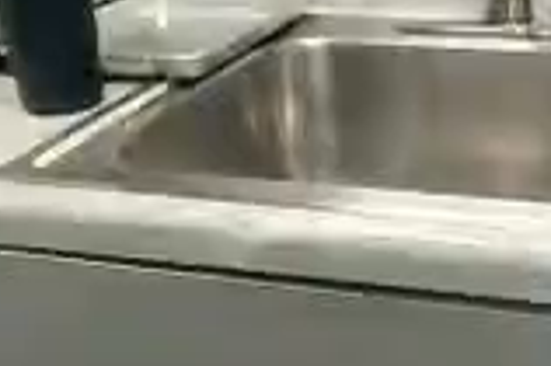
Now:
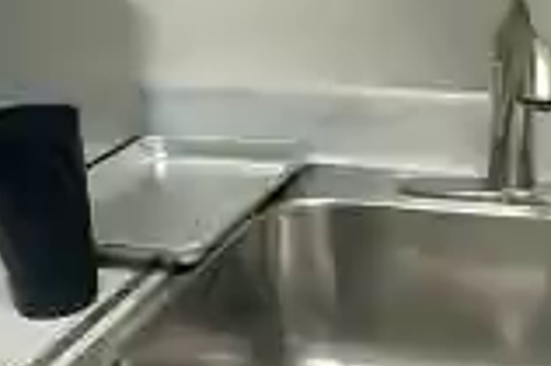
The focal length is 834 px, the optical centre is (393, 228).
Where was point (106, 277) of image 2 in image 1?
[111, 88]
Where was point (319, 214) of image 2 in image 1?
[319, 52]
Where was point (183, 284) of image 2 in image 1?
[185, 97]
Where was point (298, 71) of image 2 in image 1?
out of view
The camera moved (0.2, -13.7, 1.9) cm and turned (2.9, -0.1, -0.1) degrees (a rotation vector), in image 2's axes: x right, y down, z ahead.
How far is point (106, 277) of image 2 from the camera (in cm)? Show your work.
In image 1: (111, 88)
Lens distortion: small
Without the rotation = (111, 88) rotated by (-2.9, 0.1, 0.1) degrees = (115, 131)
Shift in y = 131 − 277 = -146 px
Pixels from centre = 131 − 228 = -97 px
Depth = (focal length × move down − pixels from centre × move ahead) ÷ shift = (834 × (-13.7) − (-97) × 1.9) ÷ (-146) = (-11425.8 − (-184.3)) ÷ (-146) = -11241.5 ÷ (-146) = 77.0 cm
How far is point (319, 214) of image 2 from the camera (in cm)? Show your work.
In image 1: (319, 52)
Lens distortion: small
Without the rotation = (319, 52) rotated by (-2.9, 0.1, 0.1) degrees = (321, 96)
Shift in y = 96 − 214 = -118 px
Pixels from centre = 96 − 228 = -132 px
Depth = (focal length × move down − pixels from centre × move ahead) ÷ shift = (834 × (-13.7) − (-132) × 1.9) ÷ (-118) = (-11425.8 − (-250.8)) ÷ (-118) = -11175 ÷ (-118) = 94.7 cm
